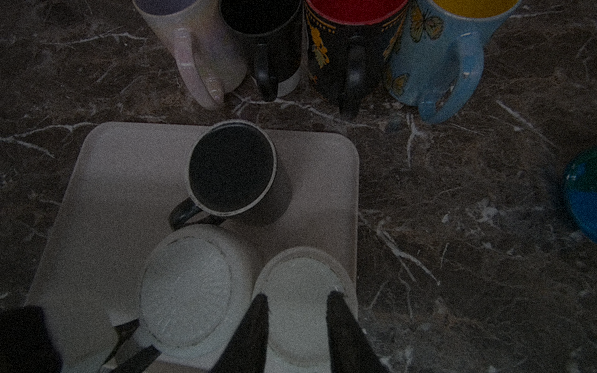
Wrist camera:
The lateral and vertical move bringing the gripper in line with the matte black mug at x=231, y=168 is 0.05 metres to the left and 0.02 metres up.
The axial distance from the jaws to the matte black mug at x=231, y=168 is 0.10 metres.
